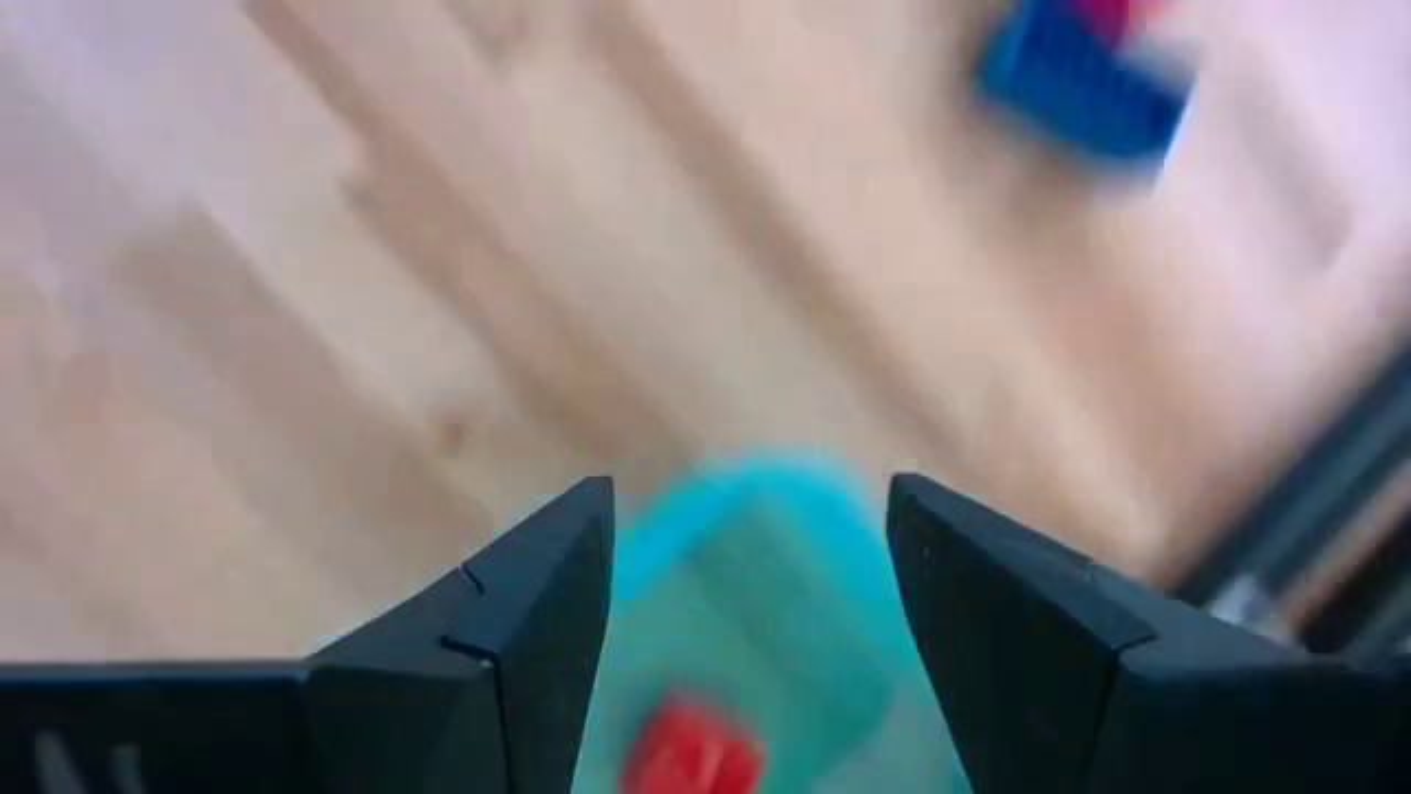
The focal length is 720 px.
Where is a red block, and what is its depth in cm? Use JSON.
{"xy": [693, 746], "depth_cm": 21.8}
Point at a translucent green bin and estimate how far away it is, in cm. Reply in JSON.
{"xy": [748, 596], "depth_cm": 23.5}
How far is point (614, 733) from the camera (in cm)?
22.5
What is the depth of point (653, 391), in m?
0.228
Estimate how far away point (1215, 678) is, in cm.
4.9
